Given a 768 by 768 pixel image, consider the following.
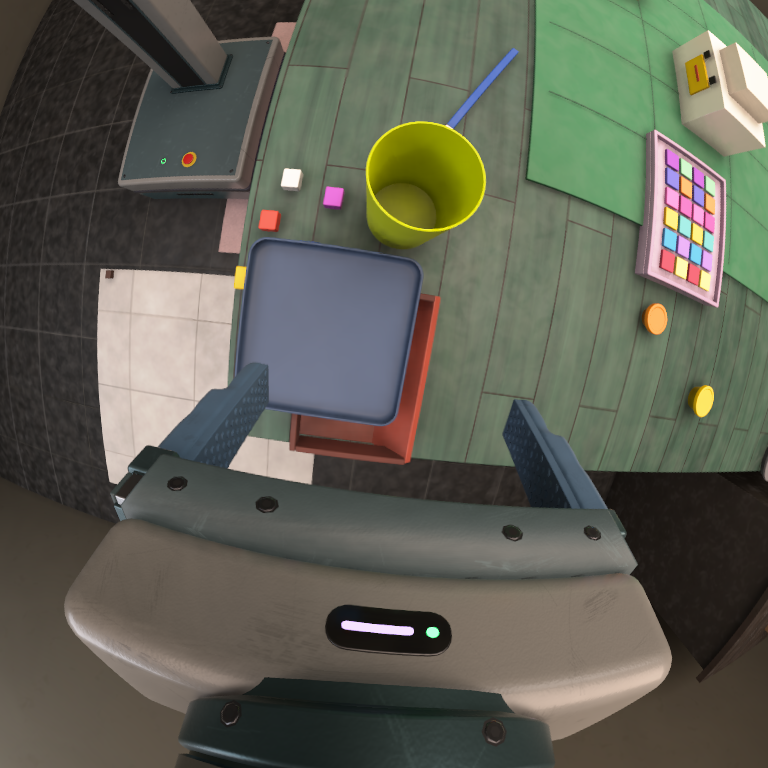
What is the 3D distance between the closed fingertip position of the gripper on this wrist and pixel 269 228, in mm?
370

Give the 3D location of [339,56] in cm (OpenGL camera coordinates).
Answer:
(-6.5, 48.0, -38.6)

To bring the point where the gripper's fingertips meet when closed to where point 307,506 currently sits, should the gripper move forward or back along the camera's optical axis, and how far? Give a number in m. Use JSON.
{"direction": "back", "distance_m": 0.094}

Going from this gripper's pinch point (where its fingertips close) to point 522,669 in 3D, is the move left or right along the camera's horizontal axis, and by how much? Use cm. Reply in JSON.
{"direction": "right", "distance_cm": 1.8}

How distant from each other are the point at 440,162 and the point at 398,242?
0.103 meters

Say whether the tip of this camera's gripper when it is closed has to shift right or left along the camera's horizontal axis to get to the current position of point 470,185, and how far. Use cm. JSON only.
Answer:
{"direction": "right", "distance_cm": 8.1}

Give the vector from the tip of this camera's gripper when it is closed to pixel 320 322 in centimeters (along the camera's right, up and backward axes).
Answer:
(-7.6, 7.9, -25.4)

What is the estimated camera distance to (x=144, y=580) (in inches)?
1.77

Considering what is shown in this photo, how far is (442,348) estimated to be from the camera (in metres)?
0.508

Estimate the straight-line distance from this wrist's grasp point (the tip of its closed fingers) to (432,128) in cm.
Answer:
26.2

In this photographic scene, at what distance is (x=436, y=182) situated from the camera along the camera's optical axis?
0.390m

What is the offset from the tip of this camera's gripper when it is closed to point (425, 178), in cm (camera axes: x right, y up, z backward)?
(4.8, 25.9, -23.6)

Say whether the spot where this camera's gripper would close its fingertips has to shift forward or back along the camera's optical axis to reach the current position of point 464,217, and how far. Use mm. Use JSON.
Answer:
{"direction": "forward", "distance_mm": 132}

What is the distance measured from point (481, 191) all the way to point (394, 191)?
0.193m

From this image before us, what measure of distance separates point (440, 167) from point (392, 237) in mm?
97

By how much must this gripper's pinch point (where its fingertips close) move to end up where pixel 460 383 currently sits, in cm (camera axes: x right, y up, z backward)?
(10.8, 0.8, -35.9)

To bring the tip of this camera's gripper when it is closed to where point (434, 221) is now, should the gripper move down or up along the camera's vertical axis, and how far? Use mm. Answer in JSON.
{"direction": "up", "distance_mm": 224}

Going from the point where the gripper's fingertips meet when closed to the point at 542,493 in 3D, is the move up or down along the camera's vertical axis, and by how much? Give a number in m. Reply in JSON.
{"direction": "down", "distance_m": 0.030}

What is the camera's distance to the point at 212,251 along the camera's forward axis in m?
1.121

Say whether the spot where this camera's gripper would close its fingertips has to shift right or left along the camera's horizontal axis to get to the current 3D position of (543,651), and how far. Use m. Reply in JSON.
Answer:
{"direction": "right", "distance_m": 0.023}
